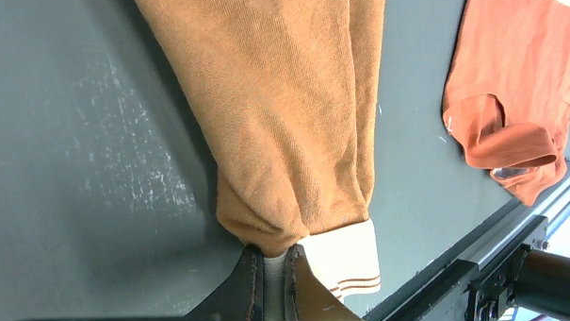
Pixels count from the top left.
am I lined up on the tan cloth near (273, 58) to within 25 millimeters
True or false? false
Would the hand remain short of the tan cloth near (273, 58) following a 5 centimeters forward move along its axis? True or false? false
